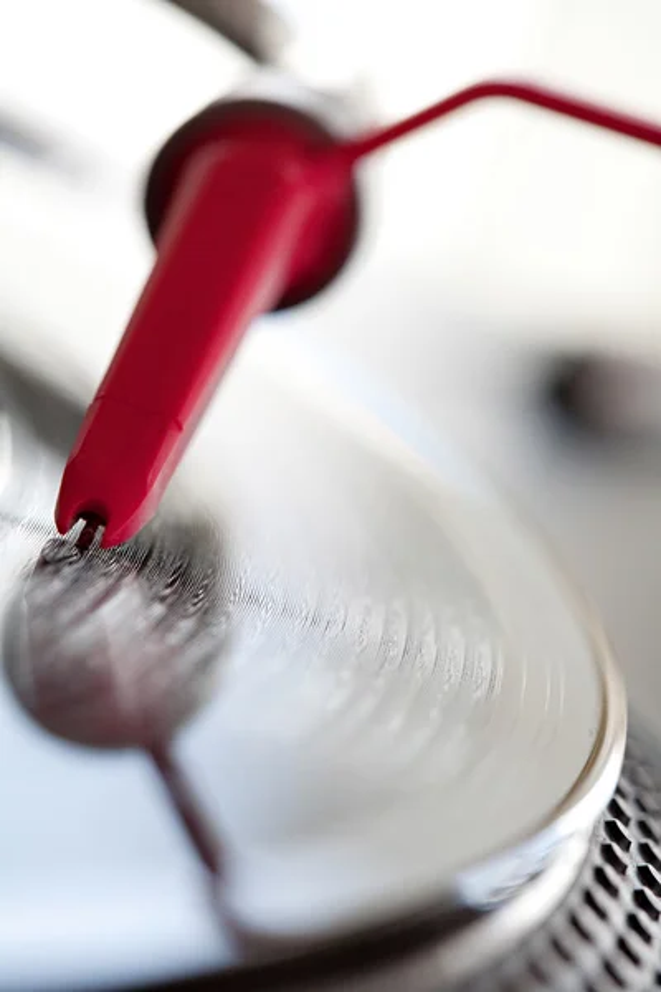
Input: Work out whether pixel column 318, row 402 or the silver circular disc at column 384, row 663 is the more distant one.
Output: Pixel column 318, row 402
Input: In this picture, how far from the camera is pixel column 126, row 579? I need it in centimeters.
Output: 20.8 centimeters
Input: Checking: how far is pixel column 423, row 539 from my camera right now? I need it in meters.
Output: 0.242 meters
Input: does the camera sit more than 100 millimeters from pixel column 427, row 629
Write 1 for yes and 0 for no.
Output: 1
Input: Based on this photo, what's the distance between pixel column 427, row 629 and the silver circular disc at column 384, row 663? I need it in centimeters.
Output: 1.2 centimeters
